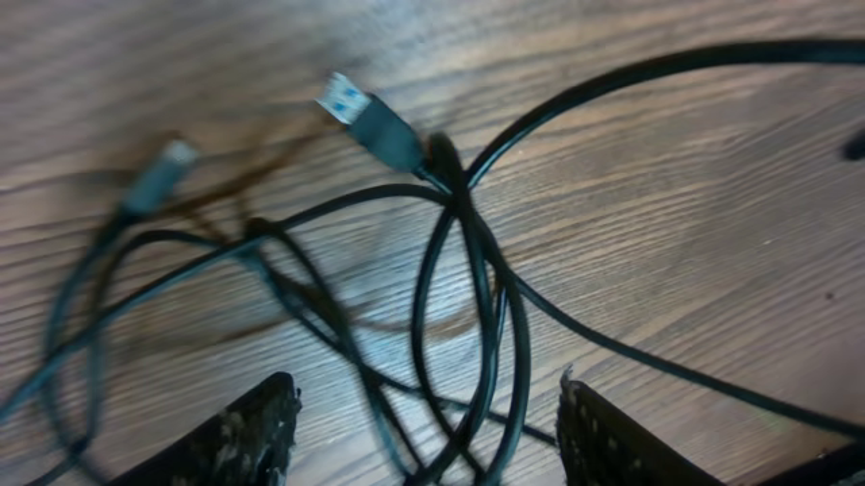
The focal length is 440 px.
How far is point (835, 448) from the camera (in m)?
0.349
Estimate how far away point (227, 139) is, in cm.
15.8
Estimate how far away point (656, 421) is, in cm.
28.1
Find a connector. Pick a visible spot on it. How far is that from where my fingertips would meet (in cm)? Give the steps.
Where the fingertips would meet: pixel (429, 398), depth ≈ 9.5 cm
Connector: pixel (380, 130), depth ≈ 16.5 cm
Forward = object depth - fingertip depth = 16.5 - 9.5 = 7.0 cm
Right of the fingertips ≈ -1.9 cm
Down from the fingertips ≈ -7.6 cm
Total distance = sqrt(forward^2 + right^2 + down^2) = sqrt(7.0^2 + (-1.9)^2 + (-7.6)^2) = 10.5 cm
